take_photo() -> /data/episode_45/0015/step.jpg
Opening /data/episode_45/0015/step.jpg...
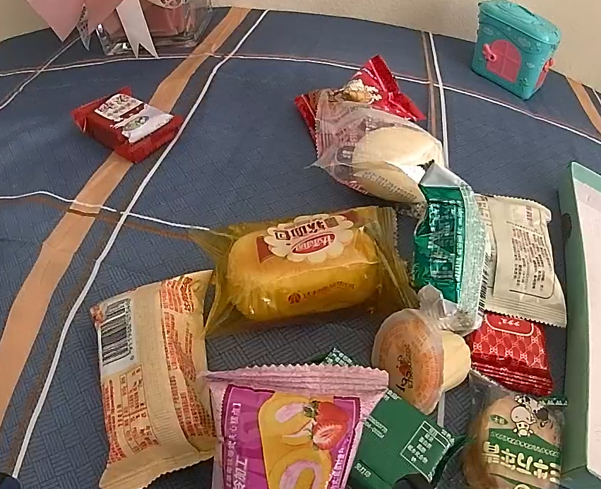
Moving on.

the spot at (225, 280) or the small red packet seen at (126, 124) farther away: The small red packet seen at (126, 124).
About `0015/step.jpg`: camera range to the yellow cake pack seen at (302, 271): 19.1 cm.
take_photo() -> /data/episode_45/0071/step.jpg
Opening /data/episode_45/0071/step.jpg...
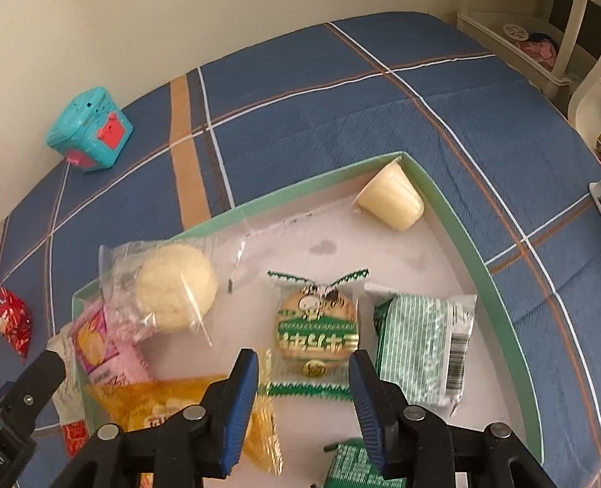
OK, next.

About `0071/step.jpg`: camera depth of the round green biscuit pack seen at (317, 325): 16.1 cm.
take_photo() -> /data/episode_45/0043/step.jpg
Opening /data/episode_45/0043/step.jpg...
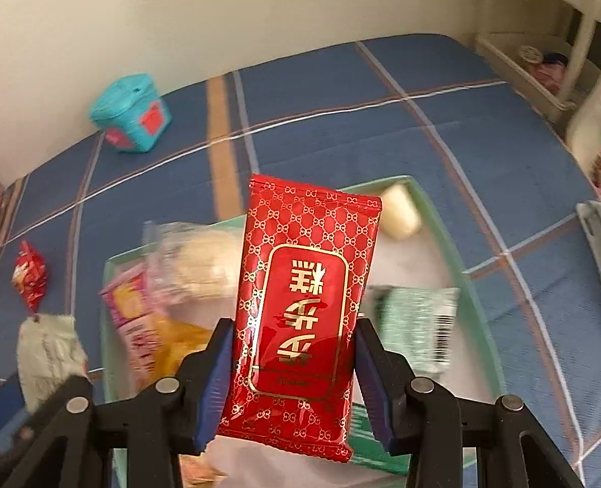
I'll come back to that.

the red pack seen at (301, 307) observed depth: 11.8 cm.
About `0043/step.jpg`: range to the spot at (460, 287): 21.4 cm.
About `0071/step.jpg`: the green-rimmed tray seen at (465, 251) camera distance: 16.5 cm.
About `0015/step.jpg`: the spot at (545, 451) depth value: 16.4 cm.
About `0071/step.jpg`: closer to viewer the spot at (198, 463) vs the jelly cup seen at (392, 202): The spot at (198, 463).
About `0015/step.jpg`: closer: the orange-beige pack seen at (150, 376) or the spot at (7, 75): The orange-beige pack seen at (150, 376).
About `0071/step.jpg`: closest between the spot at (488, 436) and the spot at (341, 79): The spot at (488, 436).
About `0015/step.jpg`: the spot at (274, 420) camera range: 13.2 cm.
